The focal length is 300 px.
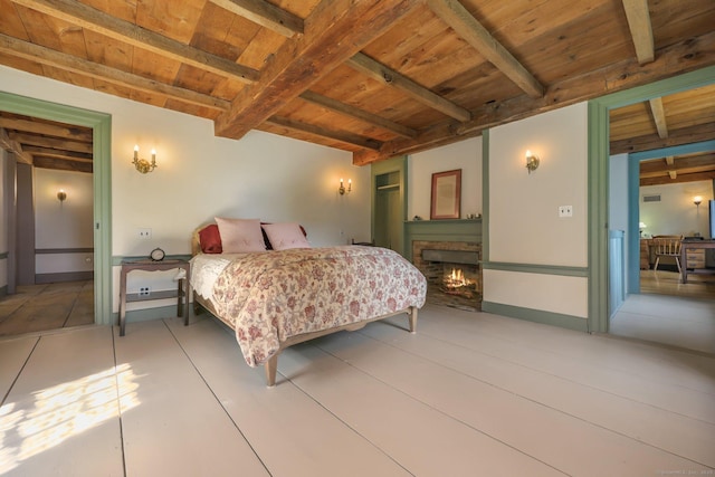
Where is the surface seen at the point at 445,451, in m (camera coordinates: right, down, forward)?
(0.38, 0.93, 1.29)

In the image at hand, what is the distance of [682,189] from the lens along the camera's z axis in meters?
7.75

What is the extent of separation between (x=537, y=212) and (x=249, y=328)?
10.3 ft

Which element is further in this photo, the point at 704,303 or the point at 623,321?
the point at 704,303

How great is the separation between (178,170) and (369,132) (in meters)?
2.64

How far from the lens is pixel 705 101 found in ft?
11.3

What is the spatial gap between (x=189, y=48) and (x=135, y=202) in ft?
6.02

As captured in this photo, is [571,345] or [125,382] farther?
[571,345]

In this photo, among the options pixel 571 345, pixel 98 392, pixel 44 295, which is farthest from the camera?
pixel 44 295

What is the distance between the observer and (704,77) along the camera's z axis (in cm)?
238

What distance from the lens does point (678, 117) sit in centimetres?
395

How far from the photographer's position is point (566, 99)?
2.99m

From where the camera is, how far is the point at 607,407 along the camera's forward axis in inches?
63.8

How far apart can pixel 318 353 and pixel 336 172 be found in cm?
337

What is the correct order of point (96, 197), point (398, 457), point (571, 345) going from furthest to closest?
point (96, 197) > point (571, 345) > point (398, 457)

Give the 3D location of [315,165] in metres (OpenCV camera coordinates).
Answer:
(-0.68, -1.18, 4.80)

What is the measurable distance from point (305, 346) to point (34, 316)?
3.35 m

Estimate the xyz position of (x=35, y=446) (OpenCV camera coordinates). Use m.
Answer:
(-1.44, 0.93, 1.33)

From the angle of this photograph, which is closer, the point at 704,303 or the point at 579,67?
the point at 579,67

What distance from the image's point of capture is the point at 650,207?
8219mm

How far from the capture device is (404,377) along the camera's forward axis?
1989mm

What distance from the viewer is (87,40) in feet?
7.59

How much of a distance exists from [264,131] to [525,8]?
332 centimetres
